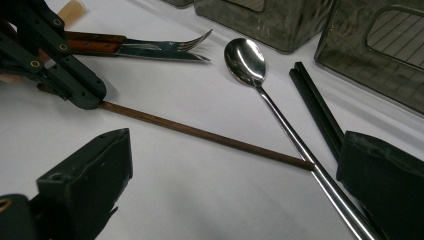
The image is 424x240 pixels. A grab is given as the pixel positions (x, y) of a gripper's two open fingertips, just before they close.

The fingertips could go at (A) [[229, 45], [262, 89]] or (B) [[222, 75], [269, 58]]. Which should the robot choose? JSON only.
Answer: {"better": "B", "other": "slips"}

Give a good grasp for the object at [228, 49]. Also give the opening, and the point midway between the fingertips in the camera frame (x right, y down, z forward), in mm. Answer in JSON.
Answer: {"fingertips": [[218, 66], [269, 59]], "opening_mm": 48, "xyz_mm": [30, -53, 204]}

